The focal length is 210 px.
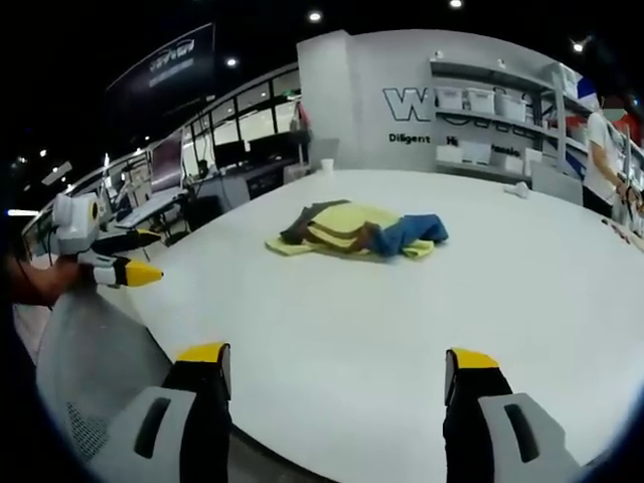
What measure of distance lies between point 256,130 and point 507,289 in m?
4.540

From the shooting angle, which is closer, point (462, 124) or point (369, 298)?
point (369, 298)

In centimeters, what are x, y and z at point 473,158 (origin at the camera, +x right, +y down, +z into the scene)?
(151.2, -101.7, 179.4)

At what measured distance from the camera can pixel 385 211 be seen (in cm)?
45.4

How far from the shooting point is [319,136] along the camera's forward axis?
2.497 meters

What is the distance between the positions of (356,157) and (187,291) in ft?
8.477

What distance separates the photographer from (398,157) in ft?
8.118

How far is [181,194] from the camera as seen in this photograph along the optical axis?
580 millimetres

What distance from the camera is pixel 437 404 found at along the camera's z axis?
135 mm

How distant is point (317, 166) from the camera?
8.114ft

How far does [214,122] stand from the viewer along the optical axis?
3.821 m

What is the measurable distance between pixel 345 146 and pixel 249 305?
2618 mm

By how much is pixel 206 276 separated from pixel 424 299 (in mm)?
374

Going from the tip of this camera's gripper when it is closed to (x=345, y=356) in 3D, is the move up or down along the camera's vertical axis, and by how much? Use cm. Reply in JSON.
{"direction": "down", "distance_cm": 5.1}

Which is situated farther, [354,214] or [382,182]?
[382,182]

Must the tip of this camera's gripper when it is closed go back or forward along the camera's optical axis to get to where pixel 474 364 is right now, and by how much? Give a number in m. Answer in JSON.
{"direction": "back", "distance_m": 0.057}

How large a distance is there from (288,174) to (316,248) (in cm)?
225.2

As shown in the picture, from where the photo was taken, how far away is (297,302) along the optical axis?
27.8 cm

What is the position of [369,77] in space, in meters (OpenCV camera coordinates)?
(0.457, -2.254, 2.049)

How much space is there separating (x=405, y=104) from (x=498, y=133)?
1.258 metres

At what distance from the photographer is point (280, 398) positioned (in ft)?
0.519

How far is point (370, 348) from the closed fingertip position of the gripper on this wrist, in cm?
9.2

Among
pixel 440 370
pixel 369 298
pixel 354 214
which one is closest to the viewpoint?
pixel 440 370

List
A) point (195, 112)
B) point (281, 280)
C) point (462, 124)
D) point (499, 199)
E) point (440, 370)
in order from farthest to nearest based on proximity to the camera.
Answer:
1. point (195, 112)
2. point (462, 124)
3. point (499, 199)
4. point (281, 280)
5. point (440, 370)

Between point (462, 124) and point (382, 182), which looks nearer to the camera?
point (382, 182)

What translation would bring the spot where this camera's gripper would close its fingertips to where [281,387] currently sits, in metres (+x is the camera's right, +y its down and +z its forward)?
(-0.062, 0.075, 0.042)

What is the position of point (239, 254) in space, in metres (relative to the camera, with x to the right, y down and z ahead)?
(-0.198, 0.005, 0.416)
